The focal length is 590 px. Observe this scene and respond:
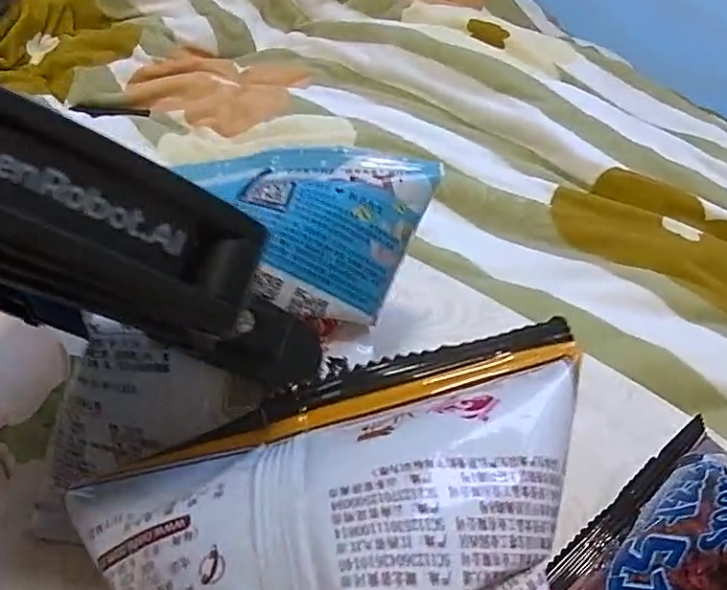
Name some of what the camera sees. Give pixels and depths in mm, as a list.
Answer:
- rumpled striped quilt (538, 103): 671 mm

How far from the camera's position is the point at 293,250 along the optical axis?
140mm

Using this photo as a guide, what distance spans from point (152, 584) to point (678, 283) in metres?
0.492

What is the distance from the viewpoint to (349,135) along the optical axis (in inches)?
23.97

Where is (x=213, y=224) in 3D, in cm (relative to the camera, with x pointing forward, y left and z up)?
(8.3, 2.1, 1.1)

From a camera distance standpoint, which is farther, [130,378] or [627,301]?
[627,301]

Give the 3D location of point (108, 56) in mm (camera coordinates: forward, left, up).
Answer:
(666, 313, 325)

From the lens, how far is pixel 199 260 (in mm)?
84

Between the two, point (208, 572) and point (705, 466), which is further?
point (705, 466)

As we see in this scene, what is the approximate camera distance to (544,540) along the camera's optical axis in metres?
0.078

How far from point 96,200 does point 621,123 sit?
2.355ft

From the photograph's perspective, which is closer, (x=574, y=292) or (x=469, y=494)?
(x=469, y=494)

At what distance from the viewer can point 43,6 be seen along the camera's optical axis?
65.2cm

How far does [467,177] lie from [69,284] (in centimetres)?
51.9

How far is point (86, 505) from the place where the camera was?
9.2 centimetres

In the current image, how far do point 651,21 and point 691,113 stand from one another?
0.417m

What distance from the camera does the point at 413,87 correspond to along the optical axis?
0.691 meters

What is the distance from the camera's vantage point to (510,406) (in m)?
0.087
